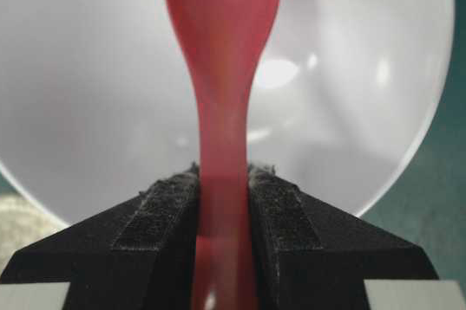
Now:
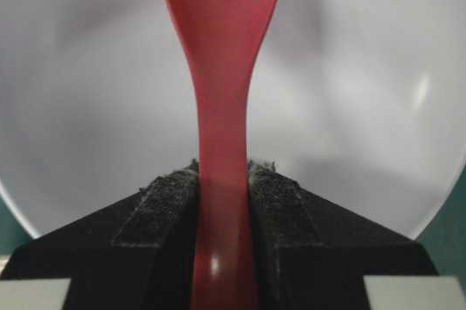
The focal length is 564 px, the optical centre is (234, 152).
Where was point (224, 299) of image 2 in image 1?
moved
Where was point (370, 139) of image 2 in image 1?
[362, 89]
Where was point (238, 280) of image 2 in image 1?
moved
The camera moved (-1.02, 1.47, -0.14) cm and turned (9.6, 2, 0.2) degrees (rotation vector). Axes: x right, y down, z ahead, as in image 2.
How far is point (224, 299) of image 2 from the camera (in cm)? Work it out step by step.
Same point in image 1: it moved, so can't triangulate
Estimated depth ≈ 13.9 cm
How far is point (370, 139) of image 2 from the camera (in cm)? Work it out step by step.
Same point in image 1: (362, 89)
Lens distortion: small
Corrected for the turn = (362, 89) rotated by (-9.6, -2, -0.2) degrees = (341, 184)
Disparity in y = 184 - 139 = 45 px
Pixels from centre = 184 - 152 = 32 px
Depth = (focal length × move down - pixels from centre × move ahead) / disparity = (564 × 1.47 - 32 × (-0.14)) / 45 = (829.08 - (-4.48)) / 45 = 833.56 / 45 = 18.5 cm
